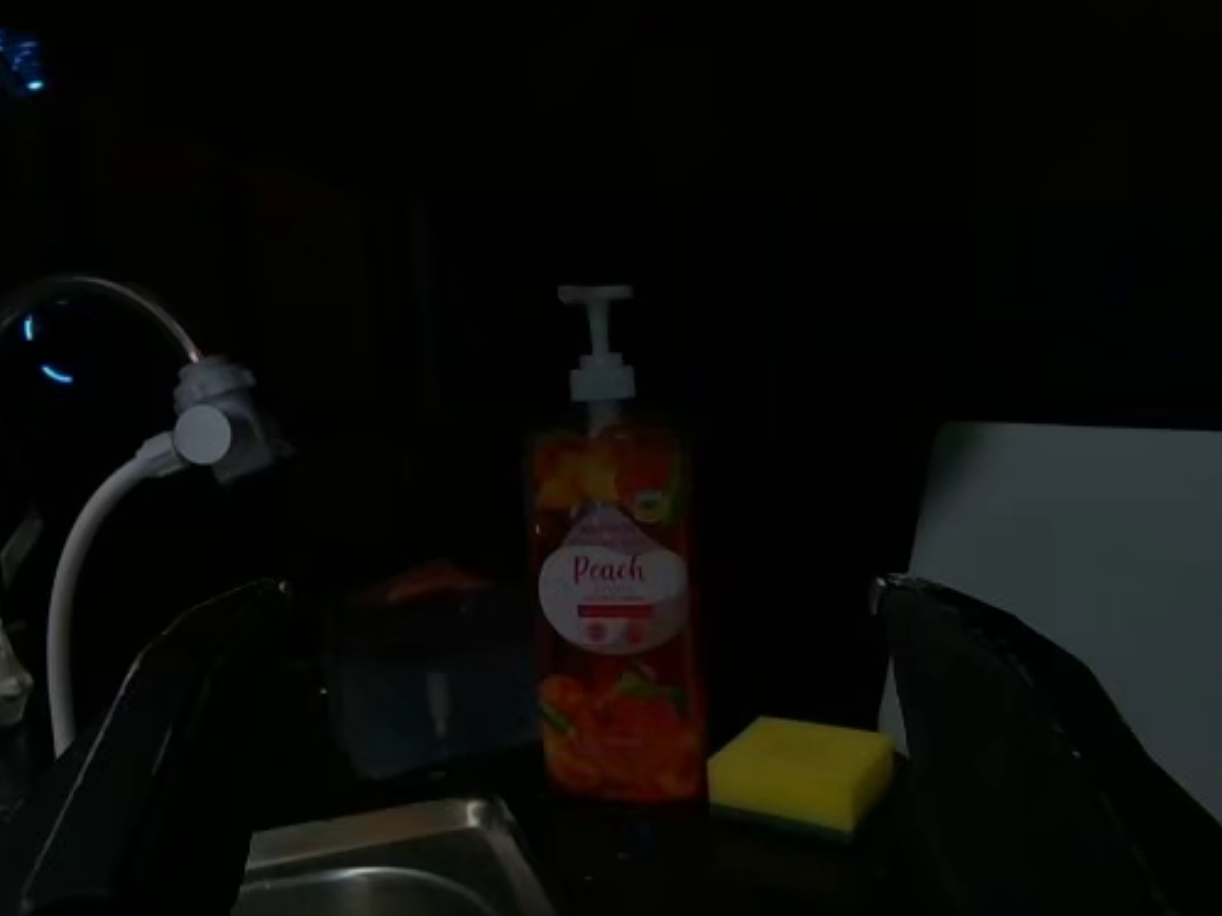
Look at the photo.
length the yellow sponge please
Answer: Approx. 3.4 in
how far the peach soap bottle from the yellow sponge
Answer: Approx. 4.8 in
